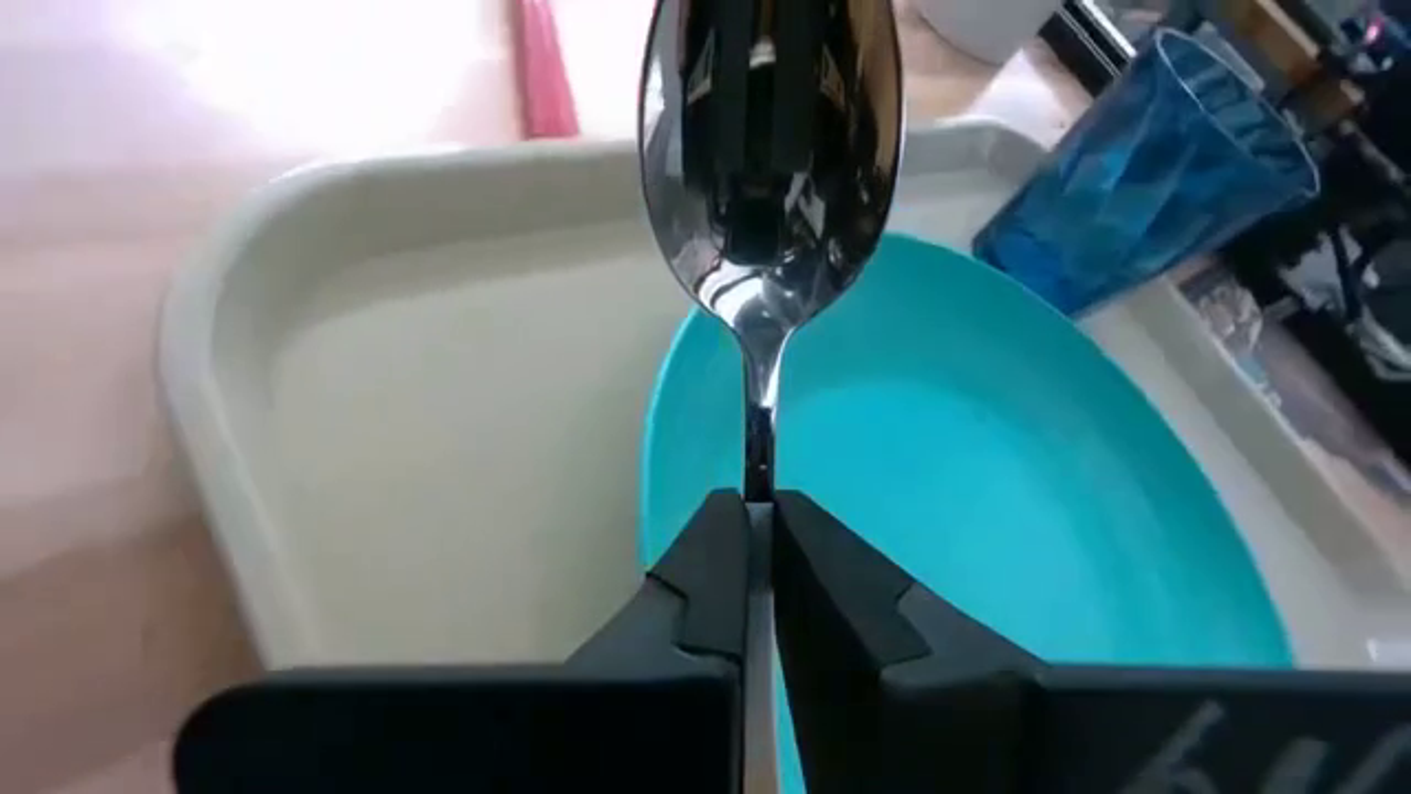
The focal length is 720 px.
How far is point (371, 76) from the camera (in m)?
0.244
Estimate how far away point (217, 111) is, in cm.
21.0
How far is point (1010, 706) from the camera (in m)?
0.039
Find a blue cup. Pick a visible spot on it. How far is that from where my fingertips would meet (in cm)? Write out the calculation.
Where the fingertips would meet: at (776, 528), depth ≈ 11.0 cm
Blue cup: at (1178, 162), depth ≈ 26.8 cm
Forward = object depth - fingertip depth = 26.8 - 11.0 = 15.8 cm
Right of the fingertips ≈ 16.8 cm
Down from the fingertips ≈ -11.1 cm
Distance = √(forward² + right² + down²) = √(15.8² + 16.8² + (-11.1)²) = 25.6 cm
